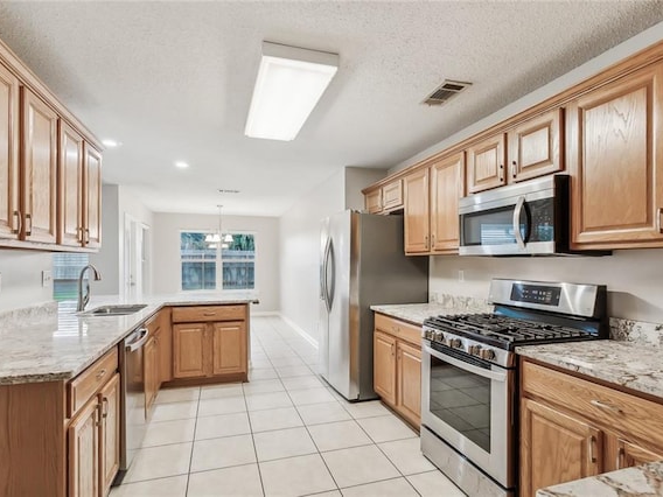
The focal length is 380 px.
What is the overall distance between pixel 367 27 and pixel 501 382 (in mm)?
1847

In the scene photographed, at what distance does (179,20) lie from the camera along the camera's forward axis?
5.78 feet

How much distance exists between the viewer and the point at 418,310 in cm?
318

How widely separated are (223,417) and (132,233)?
14.6 feet

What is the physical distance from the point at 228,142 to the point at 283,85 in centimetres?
150

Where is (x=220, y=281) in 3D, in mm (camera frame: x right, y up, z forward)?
(-2607, -777, 8976)

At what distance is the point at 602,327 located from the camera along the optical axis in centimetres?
205

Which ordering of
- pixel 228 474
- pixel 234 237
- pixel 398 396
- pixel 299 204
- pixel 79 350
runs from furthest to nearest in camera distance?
pixel 234 237, pixel 299 204, pixel 398 396, pixel 228 474, pixel 79 350

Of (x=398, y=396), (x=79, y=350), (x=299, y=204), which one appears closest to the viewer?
(x=79, y=350)

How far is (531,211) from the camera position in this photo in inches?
85.4

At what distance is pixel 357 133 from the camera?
3.33 meters

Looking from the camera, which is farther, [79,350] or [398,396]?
[398,396]

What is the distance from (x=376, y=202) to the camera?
417 centimetres

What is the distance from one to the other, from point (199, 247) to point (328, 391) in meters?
6.09

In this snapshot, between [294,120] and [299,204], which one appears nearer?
[294,120]

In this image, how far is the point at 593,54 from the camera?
2087mm

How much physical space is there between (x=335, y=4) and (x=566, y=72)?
4.98 feet

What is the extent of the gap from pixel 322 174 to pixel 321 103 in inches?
86.3

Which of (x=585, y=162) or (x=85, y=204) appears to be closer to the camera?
(x=585, y=162)

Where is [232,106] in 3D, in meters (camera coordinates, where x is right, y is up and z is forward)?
(-0.70, 1.01, 2.74)

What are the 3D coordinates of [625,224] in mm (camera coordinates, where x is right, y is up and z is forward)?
(1310, 107, 1726)

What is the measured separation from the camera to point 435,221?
3148 mm

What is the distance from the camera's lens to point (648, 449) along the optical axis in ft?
4.42
